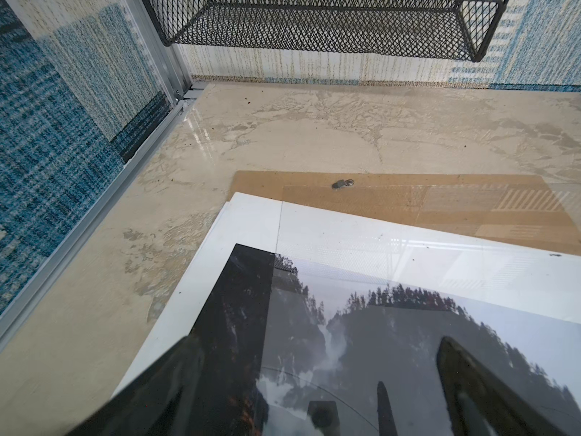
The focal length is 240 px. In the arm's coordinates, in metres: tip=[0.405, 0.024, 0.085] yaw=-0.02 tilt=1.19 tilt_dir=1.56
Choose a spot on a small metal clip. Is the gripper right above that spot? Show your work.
Small metal clip: at (341, 184)
Where the gripper would land: (317, 382)
Offset right in the picture ≈ 0.025 m
Offset up in the picture ≈ 0.153 m
Picture right, in the arm's axes = (cos(yaw), sin(yaw)) = (cos(-0.02), sin(-0.02)) = (1.000, -0.020)
Picture up, in the arm's axes = (-sin(yaw), cos(yaw)) = (0.020, 1.000)
Move = offset right × picture right + offset up × picture up = 0.025 × (1.000, -0.020) + 0.153 × (0.020, 1.000) = (0.028, 0.152) m
Goal = tip + move = (0.405, 0.024) + (0.028, 0.152) = (0.433, 0.176) m
Distance to move = √(0.028² + 0.152²) = 0.155 m
Lined up (within 0.02 m)? 0.155 ≥ 0.02, so no
